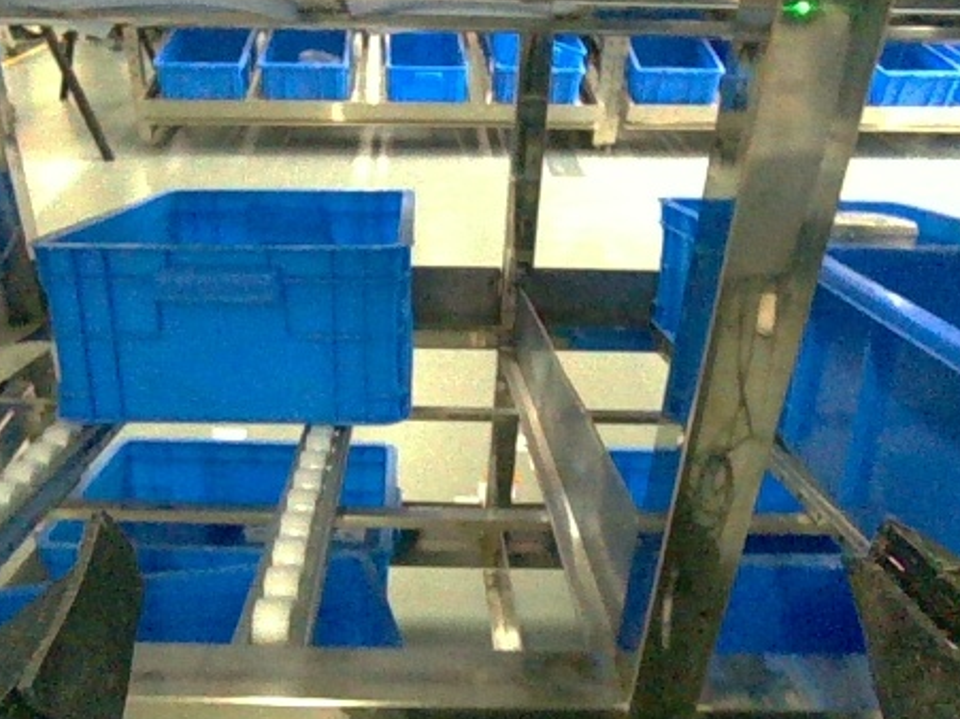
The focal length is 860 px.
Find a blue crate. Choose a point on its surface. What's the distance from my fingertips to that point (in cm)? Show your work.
Where the fingertips would meet: pixel (499, 565), depth ≈ 10.0 cm
Blue crate: pixel (203, 305), depth ≈ 72.3 cm
Forward = object depth - fingertip depth = 72.3 - 10.0 = 62.3 cm
Right of the fingertips ≈ -19.4 cm
Down from the fingertips ≈ -7.8 cm
Distance = sqrt(forward^2 + right^2 + down^2) = sqrt(62.3^2 + (-19.4)^2 + (-7.8)^2) = 65.7 cm
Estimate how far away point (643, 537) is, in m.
0.430
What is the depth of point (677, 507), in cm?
38.1
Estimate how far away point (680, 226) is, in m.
1.046
